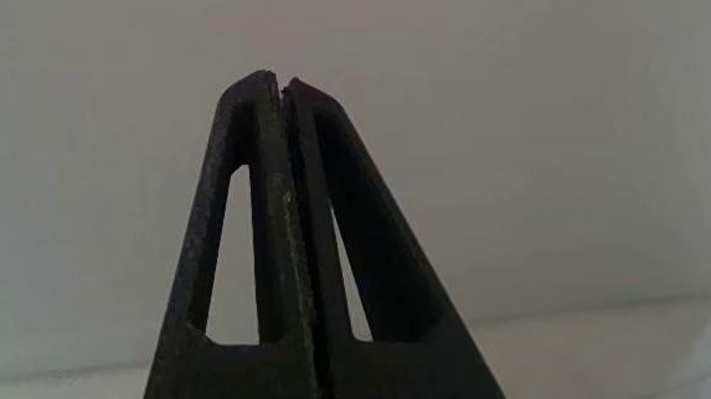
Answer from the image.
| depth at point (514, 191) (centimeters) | 73.0 |
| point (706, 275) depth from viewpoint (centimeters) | 88.7 |
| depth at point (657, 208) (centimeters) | 78.3 |
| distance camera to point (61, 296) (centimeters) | 76.6 |
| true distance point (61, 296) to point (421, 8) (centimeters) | 45.5 |
